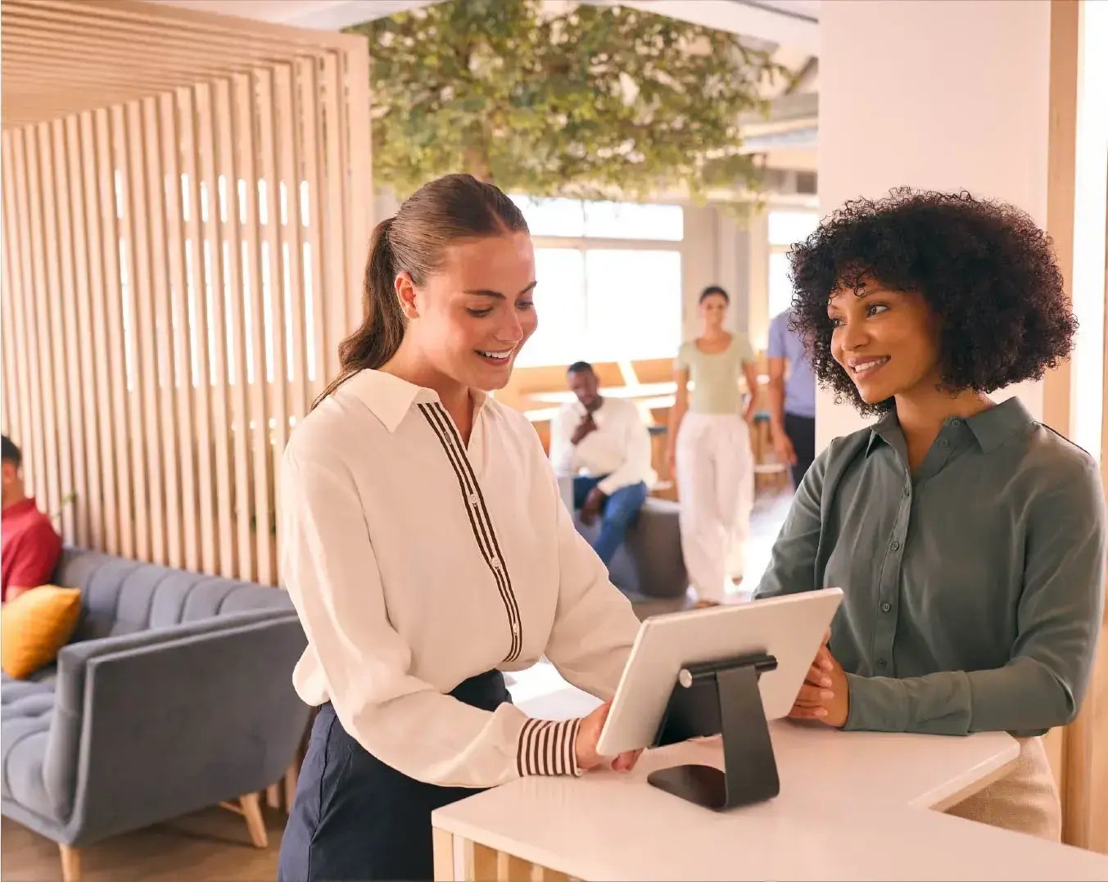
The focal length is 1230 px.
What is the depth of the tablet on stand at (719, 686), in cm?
147.3
